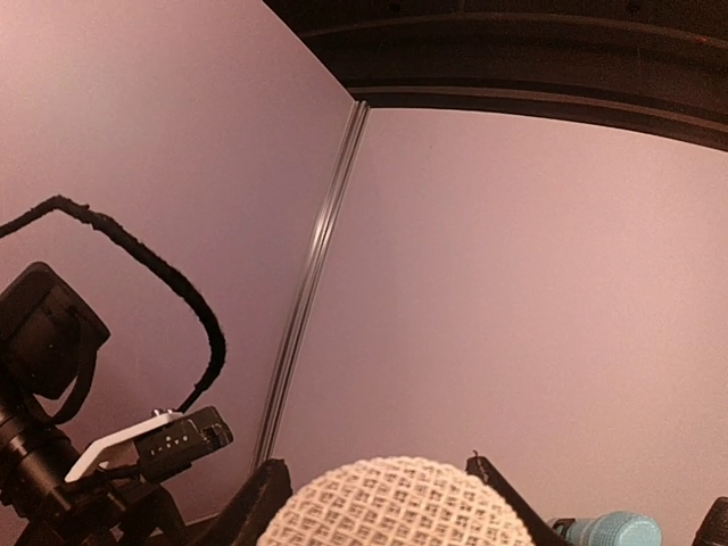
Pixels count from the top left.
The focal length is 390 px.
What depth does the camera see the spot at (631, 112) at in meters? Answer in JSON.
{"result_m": 1.753}
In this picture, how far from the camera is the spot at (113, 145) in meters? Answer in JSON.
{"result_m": 0.408}
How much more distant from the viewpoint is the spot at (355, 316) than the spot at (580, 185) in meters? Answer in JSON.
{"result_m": 0.160}
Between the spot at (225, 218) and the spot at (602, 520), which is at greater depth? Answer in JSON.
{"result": "spot at (225, 218)"}
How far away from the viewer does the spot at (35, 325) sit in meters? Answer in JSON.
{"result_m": 0.157}
